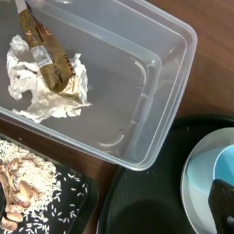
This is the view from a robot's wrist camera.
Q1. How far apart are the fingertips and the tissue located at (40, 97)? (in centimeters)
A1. 19.9

